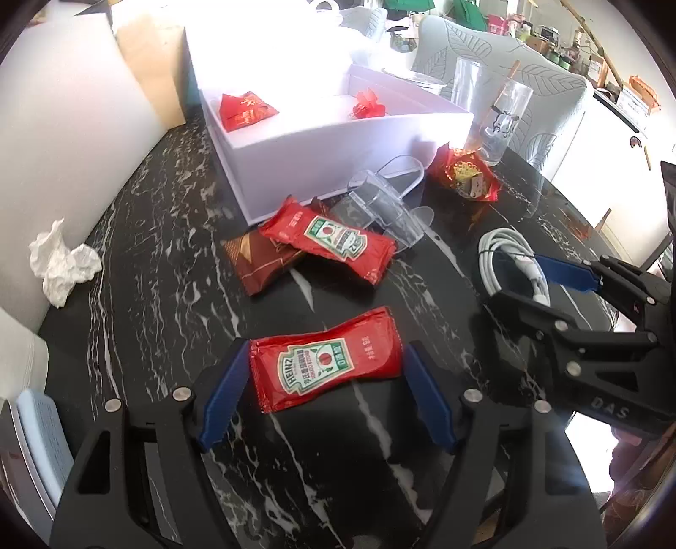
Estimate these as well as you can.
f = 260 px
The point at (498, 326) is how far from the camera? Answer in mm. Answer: 131
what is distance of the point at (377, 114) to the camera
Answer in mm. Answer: 257
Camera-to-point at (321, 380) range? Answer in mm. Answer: 107
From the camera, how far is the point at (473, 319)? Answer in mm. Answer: 134
